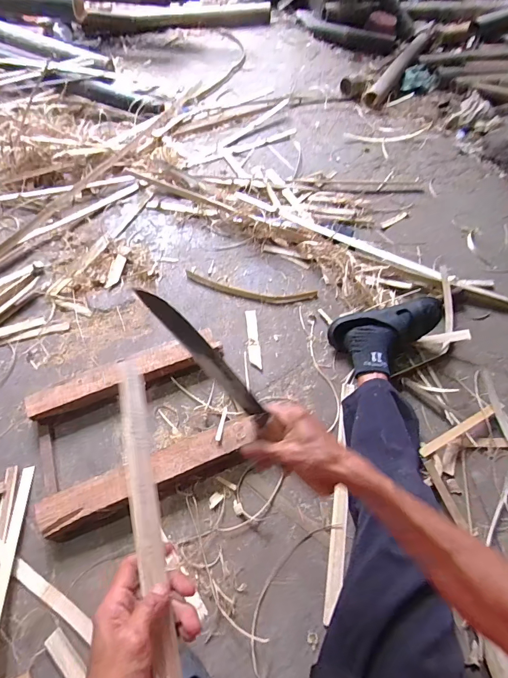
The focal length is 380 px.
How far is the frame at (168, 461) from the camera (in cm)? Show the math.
Edge pixels: (34, 511), (250, 423)
True size ≈ 44.5 cm
Apparent size = √((250 - 34)² + (511 - 423)²) = 233 px
Distance from the camera = focal length · true size / apparent size = 380 · 44.5 / 233 = 72.6 cm
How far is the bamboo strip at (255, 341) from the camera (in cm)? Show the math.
Edge pixels: (250, 310), (255, 368)
True size ≈ 13.3 cm
Apparent size = √((255 - 250)² + (368 - 310)²) = 58 px
Distance from the camera = focal length · true size / apparent size = 380 · 13.3 / 58 = 87.1 cm
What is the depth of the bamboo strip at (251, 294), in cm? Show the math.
Edge pixels: (186, 277), (317, 298)
True size ≈ 33.2 cm
Apparent size = √((317 - 186)² + (298 - 277)²) = 133 px
Distance from the camera = focal length · true size / apparent size = 380 · 33.2 / 133 = 94.9 cm
